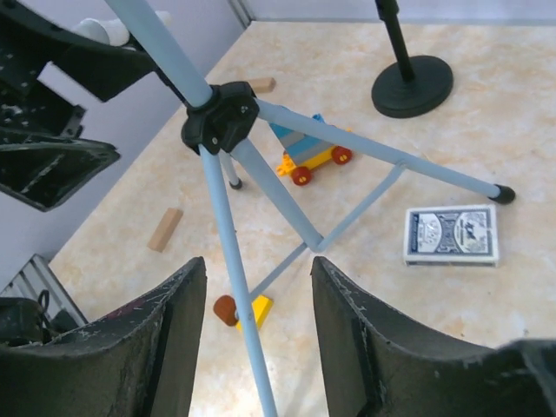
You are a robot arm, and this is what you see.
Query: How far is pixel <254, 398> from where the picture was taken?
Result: 414 millimetres
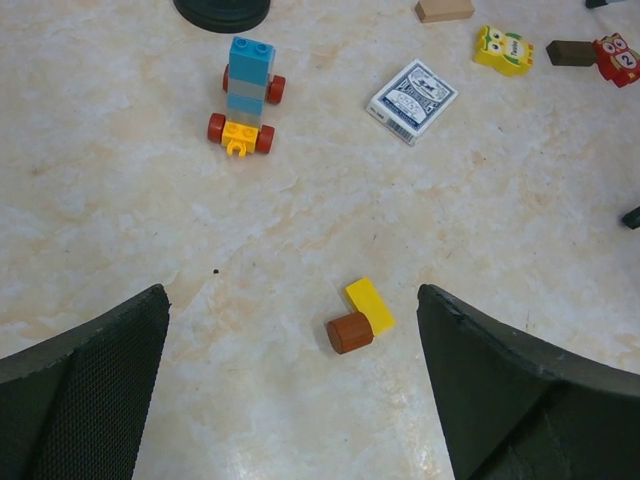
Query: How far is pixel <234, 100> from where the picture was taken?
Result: 373 millimetres
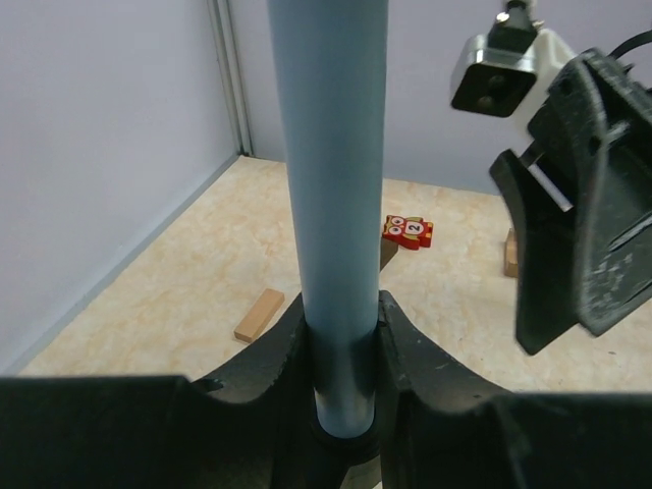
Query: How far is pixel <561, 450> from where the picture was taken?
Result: 31 millimetres
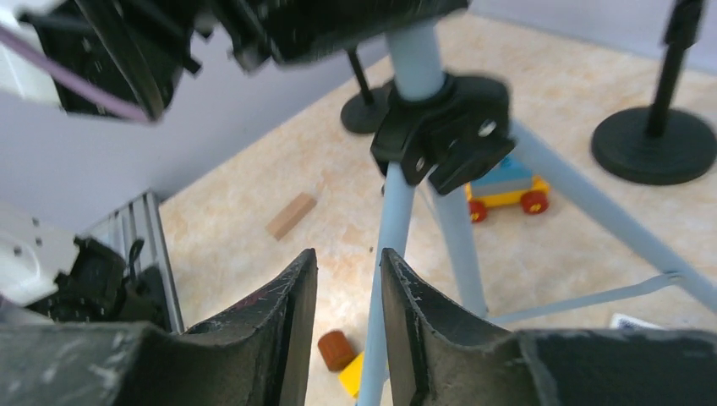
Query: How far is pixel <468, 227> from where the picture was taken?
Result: 223 millimetres
